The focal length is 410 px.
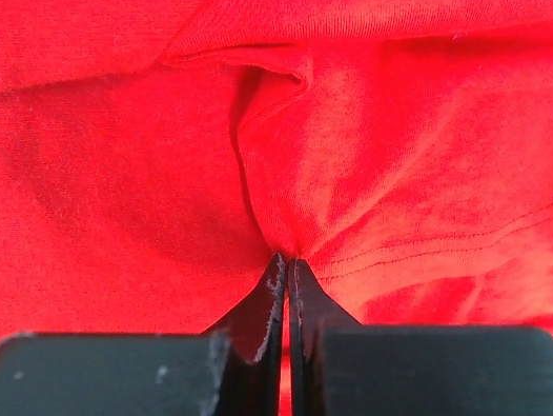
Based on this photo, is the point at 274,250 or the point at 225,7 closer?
the point at 225,7

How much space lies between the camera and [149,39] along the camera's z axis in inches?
3.97

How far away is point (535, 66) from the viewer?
12.6 cm

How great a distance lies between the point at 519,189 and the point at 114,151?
154 mm

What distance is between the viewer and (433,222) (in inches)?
6.21

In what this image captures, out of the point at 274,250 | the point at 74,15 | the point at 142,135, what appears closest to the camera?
the point at 74,15

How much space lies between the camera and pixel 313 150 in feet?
0.423

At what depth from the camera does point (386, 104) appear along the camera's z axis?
12.9cm

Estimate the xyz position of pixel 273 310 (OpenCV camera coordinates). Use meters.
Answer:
(-0.001, 0.024, 0.097)

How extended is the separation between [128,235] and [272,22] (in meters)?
0.075

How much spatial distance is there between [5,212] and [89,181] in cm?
2.3

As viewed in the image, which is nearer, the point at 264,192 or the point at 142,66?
the point at 142,66

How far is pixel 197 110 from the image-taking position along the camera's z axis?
120mm

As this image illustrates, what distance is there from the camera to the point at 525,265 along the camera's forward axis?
0.189 metres

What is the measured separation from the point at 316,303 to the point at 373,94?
6.8cm

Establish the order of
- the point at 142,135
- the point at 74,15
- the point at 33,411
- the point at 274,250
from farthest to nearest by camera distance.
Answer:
the point at 274,250
the point at 142,135
the point at 74,15
the point at 33,411

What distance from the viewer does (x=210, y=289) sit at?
14.5 centimetres

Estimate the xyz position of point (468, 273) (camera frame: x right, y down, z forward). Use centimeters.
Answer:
(8.3, 2.8, 17.3)

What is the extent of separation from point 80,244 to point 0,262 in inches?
0.84

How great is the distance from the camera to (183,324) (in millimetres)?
147

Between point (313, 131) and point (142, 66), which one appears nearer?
point (142, 66)

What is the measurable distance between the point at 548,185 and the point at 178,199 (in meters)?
0.154

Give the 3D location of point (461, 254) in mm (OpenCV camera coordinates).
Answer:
(76, 19, 164)
